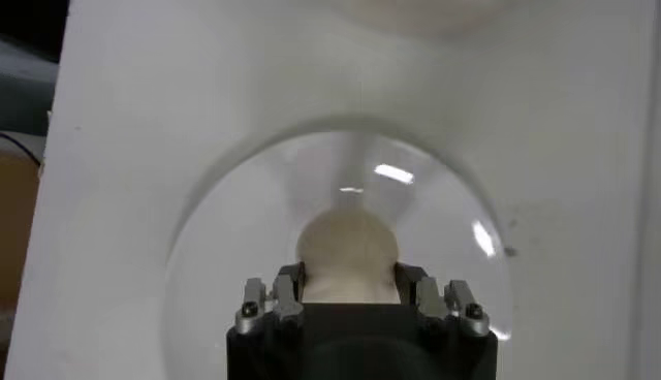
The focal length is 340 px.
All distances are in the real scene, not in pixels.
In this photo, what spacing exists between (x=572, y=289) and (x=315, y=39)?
0.365m

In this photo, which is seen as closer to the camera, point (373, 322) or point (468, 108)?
point (373, 322)

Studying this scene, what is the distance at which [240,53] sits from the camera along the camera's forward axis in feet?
1.043

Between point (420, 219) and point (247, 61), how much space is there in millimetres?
221

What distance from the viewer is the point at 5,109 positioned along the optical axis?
2.580 ft

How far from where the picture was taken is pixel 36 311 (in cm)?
28.7

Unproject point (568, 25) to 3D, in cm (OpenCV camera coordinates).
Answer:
(25.2, -18.1, 36.5)

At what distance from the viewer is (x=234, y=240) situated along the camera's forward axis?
0.992 feet

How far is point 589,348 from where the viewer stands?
0.354 metres

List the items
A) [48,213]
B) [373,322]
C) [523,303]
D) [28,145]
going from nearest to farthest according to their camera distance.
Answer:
[373,322] < [48,213] < [523,303] < [28,145]

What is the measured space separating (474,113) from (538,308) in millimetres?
210

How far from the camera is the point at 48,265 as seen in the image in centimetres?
29.0

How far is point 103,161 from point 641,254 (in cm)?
54.7

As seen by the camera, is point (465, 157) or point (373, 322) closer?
point (373, 322)

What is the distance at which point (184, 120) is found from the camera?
309mm

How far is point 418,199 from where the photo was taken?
326 millimetres

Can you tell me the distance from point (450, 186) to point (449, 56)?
134 millimetres

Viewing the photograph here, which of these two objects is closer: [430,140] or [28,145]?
[430,140]

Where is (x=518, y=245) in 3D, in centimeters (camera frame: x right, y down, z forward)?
(18.8, 5.2, 34.7)

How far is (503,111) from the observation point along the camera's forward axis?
0.351 metres

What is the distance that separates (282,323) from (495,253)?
25.9 cm

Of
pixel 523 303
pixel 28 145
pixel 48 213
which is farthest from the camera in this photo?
pixel 28 145

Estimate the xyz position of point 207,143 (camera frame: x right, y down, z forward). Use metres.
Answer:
(-0.116, -0.046, 0.311)
